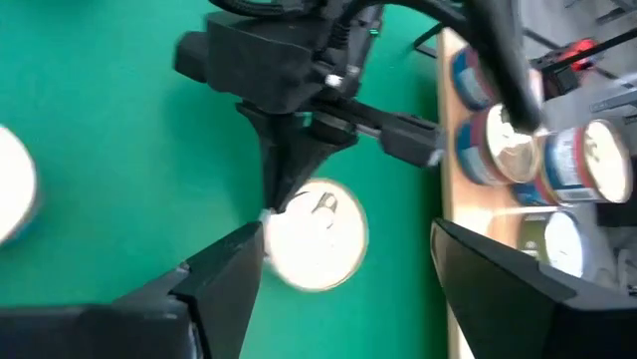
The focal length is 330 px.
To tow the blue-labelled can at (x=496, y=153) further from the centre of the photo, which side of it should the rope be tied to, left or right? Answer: right
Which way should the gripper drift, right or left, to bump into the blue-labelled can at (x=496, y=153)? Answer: right
